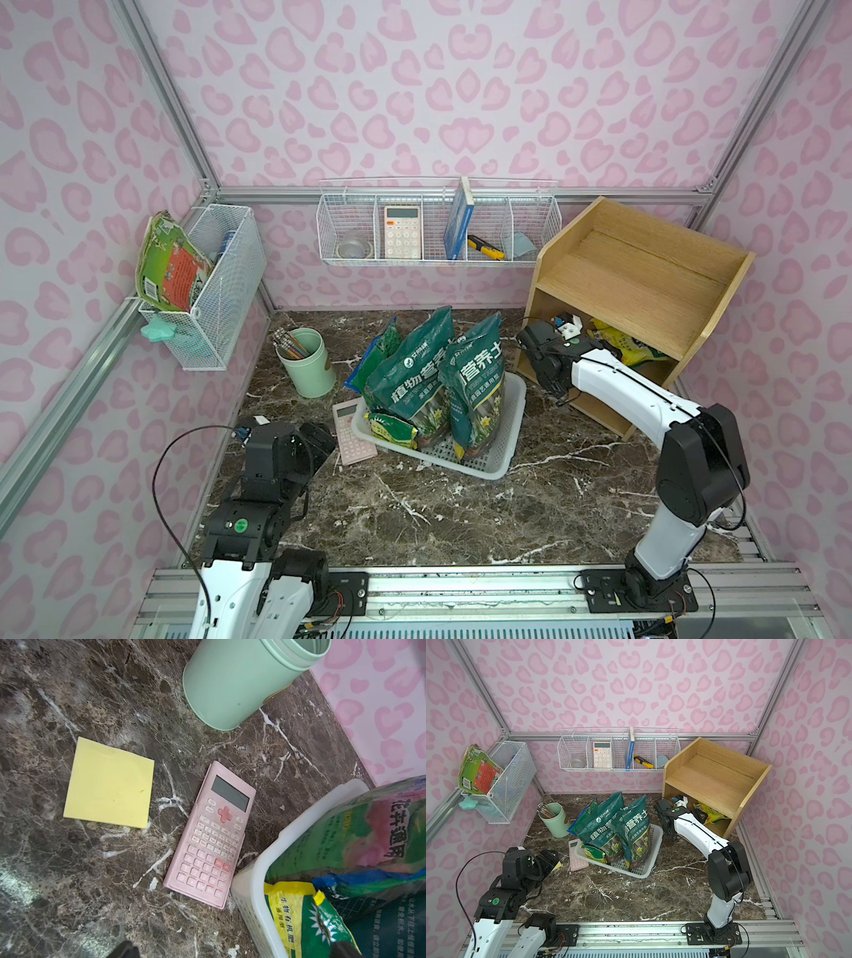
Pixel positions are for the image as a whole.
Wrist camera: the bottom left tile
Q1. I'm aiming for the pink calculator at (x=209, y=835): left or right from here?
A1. Left

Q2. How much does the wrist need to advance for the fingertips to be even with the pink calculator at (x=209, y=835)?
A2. Approx. 19.2 cm

